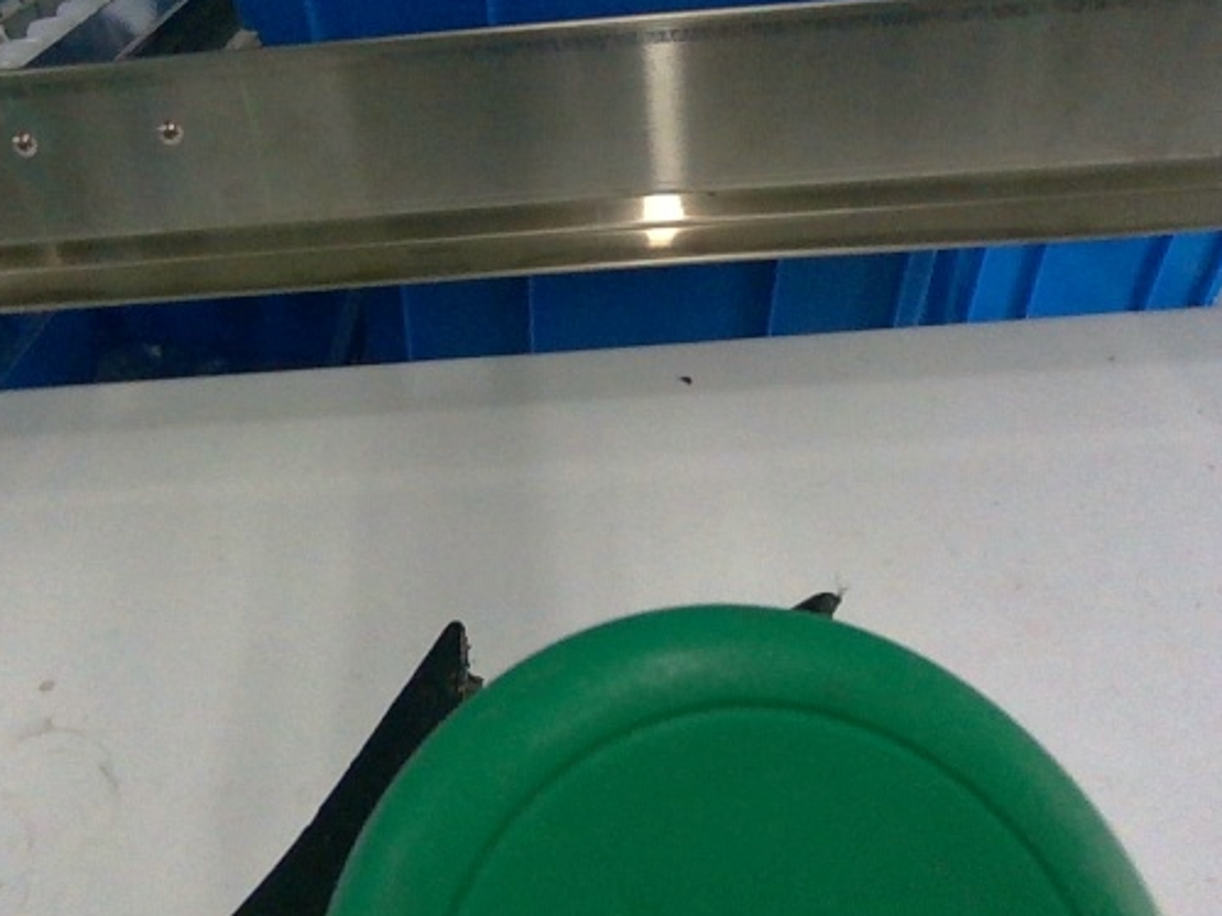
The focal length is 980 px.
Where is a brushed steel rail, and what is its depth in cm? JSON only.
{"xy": [517, 148], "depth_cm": 36.4}
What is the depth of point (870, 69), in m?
0.35
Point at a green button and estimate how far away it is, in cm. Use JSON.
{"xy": [750, 819], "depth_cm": 7.3}
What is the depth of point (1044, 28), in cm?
33.9
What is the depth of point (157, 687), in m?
0.38
